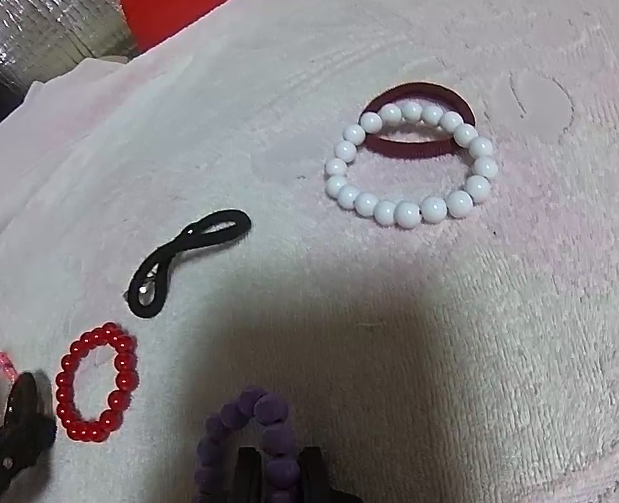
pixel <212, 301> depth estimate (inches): 7
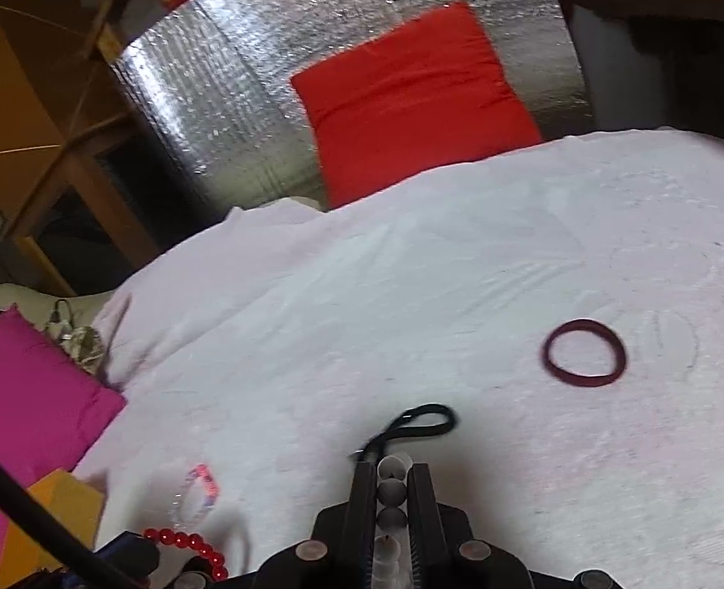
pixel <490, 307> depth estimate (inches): 11
